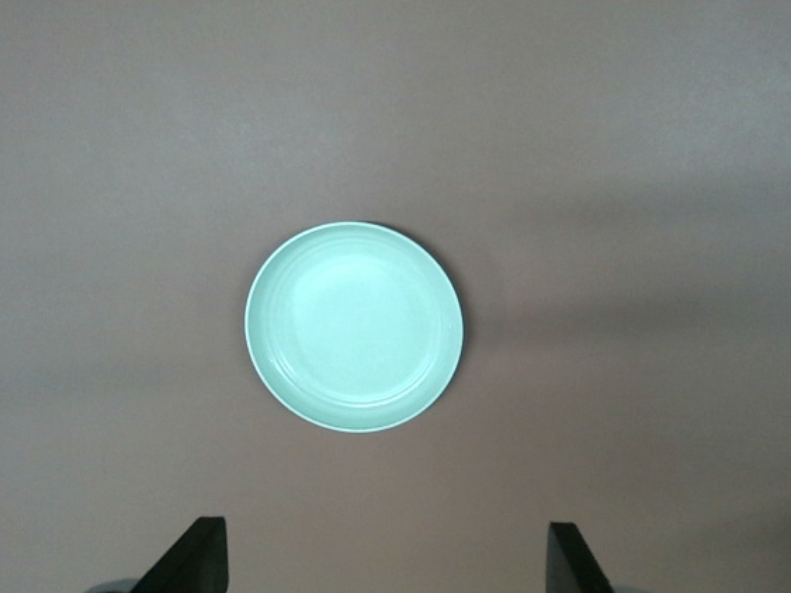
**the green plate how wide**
0.199 m

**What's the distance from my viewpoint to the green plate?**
0.515 m

